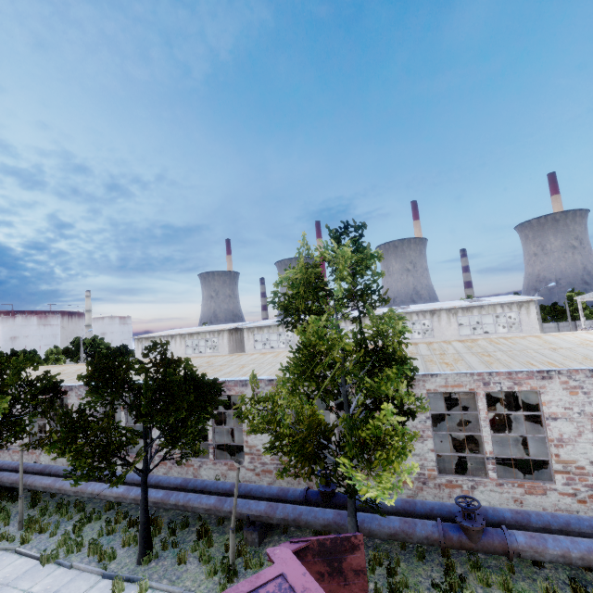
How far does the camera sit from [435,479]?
11.3 metres

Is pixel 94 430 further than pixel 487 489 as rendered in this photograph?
No

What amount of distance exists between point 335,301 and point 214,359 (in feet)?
45.9

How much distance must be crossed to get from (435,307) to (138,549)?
3121 cm

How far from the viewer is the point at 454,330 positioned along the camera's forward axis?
103 ft

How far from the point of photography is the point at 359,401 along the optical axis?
9055mm

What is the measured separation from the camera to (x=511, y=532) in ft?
26.0

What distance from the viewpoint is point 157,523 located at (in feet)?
37.5

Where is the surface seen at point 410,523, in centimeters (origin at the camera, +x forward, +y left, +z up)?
(865, -334, -661)

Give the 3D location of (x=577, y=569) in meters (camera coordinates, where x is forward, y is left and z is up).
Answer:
(8.10, -7.68, -7.46)

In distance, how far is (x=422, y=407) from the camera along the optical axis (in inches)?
349

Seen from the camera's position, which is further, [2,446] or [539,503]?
[2,446]

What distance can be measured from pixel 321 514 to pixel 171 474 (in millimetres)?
9539

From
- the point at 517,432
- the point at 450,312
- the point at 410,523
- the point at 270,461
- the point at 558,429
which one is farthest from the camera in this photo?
the point at 450,312

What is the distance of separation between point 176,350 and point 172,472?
29.8m

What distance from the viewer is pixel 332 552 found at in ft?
18.8

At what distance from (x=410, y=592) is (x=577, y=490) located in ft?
23.0

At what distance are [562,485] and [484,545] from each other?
4586 mm

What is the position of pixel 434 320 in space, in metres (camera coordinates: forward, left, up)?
(32.00, -14.85, -2.55)

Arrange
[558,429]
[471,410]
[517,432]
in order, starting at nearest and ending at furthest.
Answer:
[558,429]
[517,432]
[471,410]

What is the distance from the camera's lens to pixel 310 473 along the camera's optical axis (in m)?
7.46

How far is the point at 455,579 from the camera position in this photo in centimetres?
788

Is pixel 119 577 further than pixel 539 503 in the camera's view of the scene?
No
